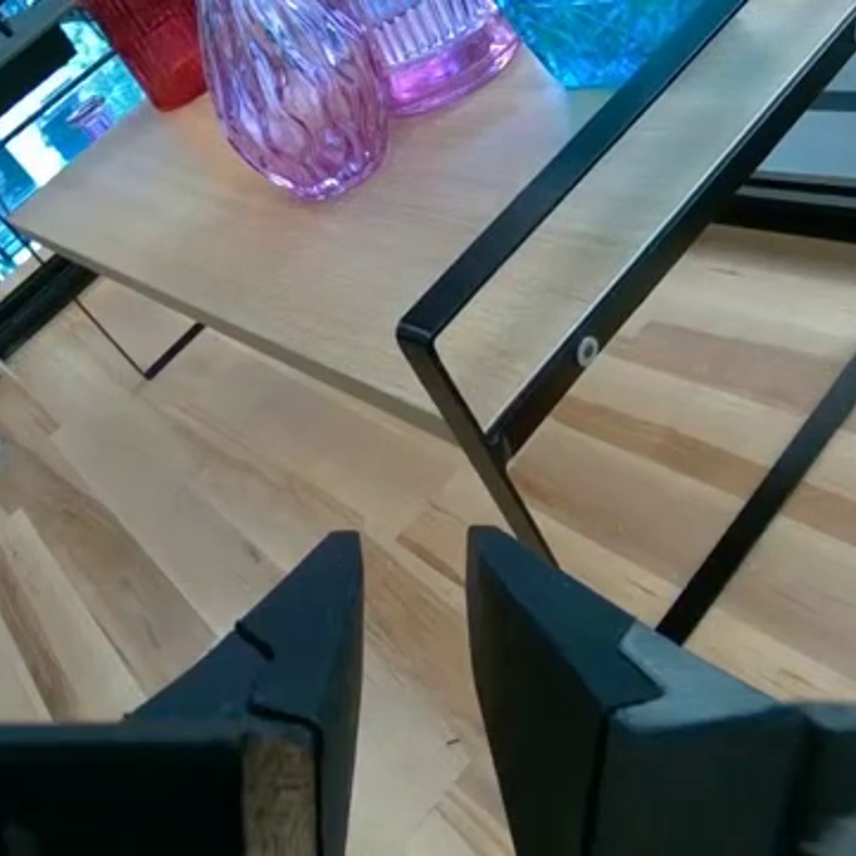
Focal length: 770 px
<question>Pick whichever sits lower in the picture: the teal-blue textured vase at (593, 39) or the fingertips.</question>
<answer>The fingertips are lower in the picture.</answer>
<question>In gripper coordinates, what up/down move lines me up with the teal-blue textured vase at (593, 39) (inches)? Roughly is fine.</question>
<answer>It's 3 inches up.</answer>
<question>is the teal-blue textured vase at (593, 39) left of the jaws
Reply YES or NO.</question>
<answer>NO</answer>
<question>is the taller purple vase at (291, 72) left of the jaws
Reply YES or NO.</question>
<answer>YES</answer>
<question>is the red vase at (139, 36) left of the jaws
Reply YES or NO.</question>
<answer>YES</answer>
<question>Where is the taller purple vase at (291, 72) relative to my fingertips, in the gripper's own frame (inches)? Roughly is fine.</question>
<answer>It's 1 inch left, 3 inches up and 7 inches forward.</answer>
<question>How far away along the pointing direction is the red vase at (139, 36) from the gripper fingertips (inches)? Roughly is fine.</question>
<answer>The red vase at (139, 36): 15 inches.</answer>
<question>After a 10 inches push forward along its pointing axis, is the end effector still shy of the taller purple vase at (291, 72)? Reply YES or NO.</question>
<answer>NO</answer>
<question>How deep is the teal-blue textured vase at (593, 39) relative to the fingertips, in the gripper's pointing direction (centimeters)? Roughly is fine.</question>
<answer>Approx. 16 centimeters.</answer>
